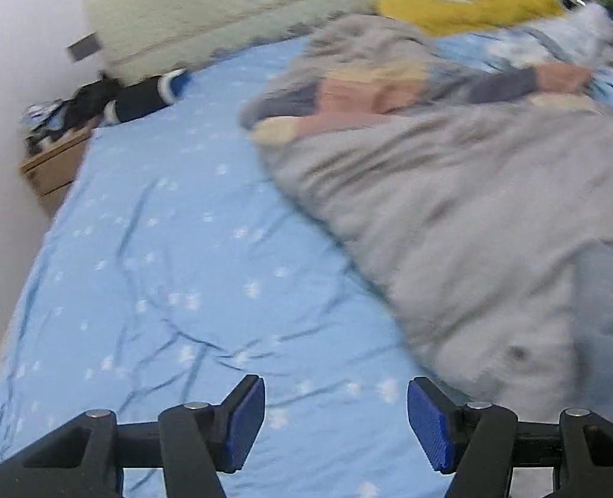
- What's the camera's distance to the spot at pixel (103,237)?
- Roughly 1.018 meters
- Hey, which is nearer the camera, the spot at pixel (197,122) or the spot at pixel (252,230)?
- The spot at pixel (252,230)
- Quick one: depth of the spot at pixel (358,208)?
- Roughly 0.661 meters
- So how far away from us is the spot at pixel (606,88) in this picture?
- Roughly 0.823 meters
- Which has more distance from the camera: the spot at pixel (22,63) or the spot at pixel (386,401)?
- The spot at pixel (22,63)
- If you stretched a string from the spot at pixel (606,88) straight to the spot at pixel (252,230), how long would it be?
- Roughly 0.858 meters
